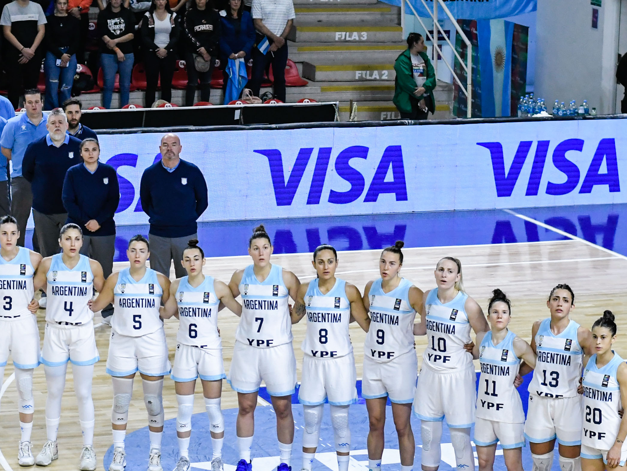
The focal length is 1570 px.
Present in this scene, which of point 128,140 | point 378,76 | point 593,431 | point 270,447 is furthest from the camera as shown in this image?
point 378,76

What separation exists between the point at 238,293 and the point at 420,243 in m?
8.11

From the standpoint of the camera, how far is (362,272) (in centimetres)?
1788

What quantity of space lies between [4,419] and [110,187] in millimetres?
2596

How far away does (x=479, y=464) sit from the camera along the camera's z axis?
1074 cm

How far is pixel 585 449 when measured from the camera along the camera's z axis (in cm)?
1024

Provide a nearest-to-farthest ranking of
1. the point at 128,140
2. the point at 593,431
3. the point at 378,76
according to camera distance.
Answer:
the point at 593,431 < the point at 128,140 < the point at 378,76

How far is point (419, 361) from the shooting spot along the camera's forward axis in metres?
14.4

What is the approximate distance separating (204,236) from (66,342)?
7963mm

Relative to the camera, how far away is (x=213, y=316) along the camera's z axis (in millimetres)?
11454

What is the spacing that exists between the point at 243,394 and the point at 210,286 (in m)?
0.82

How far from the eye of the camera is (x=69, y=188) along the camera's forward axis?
1440 cm

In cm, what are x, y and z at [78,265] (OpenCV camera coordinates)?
(-174, 22, 1155)

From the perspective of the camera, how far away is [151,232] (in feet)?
48.5

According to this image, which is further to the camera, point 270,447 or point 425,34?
point 425,34

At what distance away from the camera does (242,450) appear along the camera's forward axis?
38.1 ft

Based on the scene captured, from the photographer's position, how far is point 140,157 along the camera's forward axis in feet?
64.8

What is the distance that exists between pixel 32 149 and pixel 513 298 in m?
5.42

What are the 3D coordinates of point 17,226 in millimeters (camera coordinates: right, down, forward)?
(-2272, -73, 11977)

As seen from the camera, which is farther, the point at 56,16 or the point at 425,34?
the point at 425,34

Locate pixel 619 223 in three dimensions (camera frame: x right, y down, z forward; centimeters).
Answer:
(403, -16, 2092)

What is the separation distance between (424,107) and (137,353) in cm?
1267

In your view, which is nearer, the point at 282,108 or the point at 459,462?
the point at 459,462
